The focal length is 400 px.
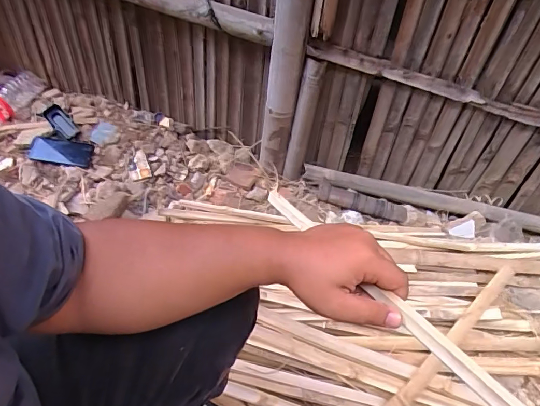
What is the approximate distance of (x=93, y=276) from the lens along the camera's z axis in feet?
1.22

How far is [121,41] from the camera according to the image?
3.721 feet

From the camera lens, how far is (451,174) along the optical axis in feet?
3.50

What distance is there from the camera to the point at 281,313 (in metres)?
0.85

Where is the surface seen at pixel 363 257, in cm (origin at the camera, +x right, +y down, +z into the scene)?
(8.7, 5.1, 37.3)

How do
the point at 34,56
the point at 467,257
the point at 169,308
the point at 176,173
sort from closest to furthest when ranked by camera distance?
the point at 169,308
the point at 467,257
the point at 176,173
the point at 34,56

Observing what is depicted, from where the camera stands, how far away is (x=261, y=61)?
1004mm

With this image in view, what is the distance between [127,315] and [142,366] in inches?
2.73

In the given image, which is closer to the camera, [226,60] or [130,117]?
[226,60]

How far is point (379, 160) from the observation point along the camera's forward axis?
1092 mm

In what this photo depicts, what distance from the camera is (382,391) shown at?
76.3cm

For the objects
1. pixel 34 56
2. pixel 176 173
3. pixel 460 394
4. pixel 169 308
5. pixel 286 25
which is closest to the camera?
pixel 169 308

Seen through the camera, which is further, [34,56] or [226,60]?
[34,56]

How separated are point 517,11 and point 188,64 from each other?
781 mm

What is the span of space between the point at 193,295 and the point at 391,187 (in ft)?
2.68

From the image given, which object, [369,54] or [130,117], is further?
[130,117]

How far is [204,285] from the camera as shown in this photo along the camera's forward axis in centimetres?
38.7

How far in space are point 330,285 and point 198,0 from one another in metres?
0.82

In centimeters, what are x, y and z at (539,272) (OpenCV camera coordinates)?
(67.0, 17.3, 99.9)

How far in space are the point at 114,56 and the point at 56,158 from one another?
34.1 centimetres

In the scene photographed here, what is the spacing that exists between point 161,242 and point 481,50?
814mm

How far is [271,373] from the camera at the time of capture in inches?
30.16

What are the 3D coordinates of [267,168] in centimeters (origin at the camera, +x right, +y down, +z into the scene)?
(-0.8, -9.6, 112.0)
